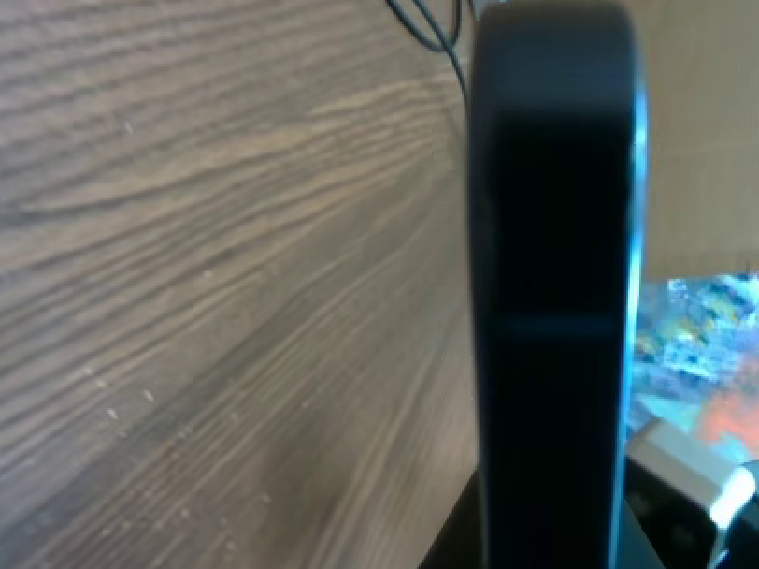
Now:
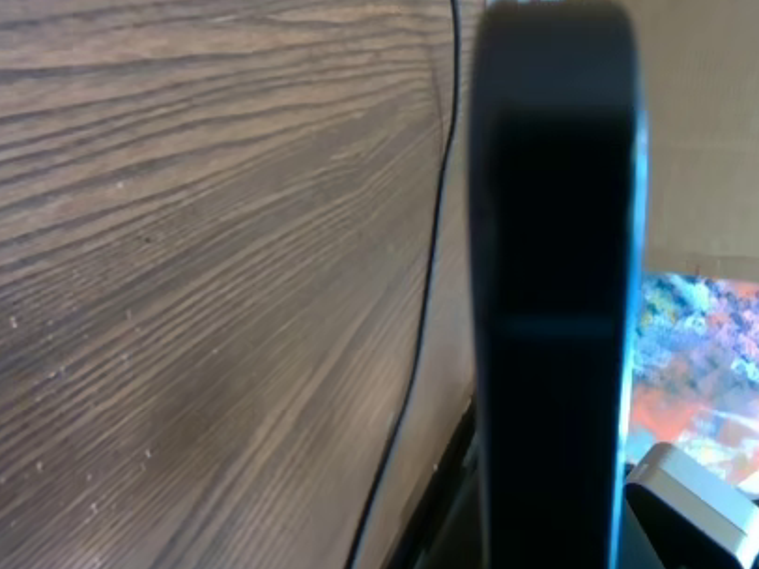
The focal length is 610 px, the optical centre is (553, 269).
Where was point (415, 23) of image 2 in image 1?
[425, 92]
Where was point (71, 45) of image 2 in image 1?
[156, 170]
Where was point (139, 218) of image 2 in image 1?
[226, 299]
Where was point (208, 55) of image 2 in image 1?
[257, 156]
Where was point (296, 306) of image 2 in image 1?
[367, 358]
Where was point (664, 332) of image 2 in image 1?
[729, 334]
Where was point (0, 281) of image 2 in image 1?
[134, 363]
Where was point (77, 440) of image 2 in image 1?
[209, 490]
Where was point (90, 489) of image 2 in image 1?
[226, 531]
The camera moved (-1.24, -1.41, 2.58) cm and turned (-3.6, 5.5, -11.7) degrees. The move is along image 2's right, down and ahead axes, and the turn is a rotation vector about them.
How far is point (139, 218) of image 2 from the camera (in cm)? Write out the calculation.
Same point in image 1: (226, 299)
Lens distortion: small
Without the rotation = (226, 299) rotated by (3.6, -5.5, 11.7) degrees = (151, 184)
Disparity in y = 184 − 218 = -34 px
Pixels from centre = 184 − 269 = -85 px
Depth = (focal length × move down − pixels from centre × move ahead) / disparity = (610 × (-1.41) − (-85) × 2.58) / (-34) = (-860.1 − (-219.3)) / (-34) = -640.8 / (-34) = 18.8 cm
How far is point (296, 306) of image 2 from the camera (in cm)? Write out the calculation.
Same point in image 1: (367, 358)
Lens distortion: small
Without the rotation = (367, 358) rotated by (3.6, -5.5, 11.7) degrees = (292, 275)
Disparity in y = 275 − 306 = -31 px
Pixels from centre = 275 − 269 = 6 px
Depth = (focal length × move down − pixels from centre × move ahead) / disparity = (610 × (-1.41) − 6 × 2.58) / (-31) = (-860.1 − 15.48) / (-31) = -875.58 / (-31) = 28.2 cm
